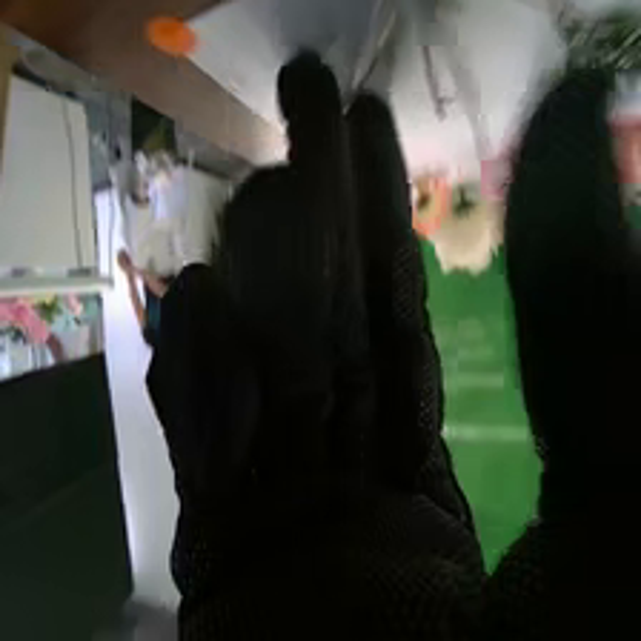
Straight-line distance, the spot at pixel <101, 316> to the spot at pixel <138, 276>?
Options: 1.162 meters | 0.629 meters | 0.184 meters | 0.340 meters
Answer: 1.162 meters
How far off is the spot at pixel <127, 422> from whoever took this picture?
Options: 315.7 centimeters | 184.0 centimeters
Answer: 315.7 centimeters
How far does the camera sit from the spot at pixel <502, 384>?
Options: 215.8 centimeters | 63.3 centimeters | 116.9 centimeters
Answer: 116.9 centimeters
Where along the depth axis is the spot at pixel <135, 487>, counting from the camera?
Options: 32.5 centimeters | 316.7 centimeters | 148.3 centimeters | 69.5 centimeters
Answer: 316.7 centimeters
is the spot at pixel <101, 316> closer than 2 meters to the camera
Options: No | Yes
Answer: No
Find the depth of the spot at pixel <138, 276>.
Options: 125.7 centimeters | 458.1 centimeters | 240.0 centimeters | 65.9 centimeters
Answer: 240.0 centimeters
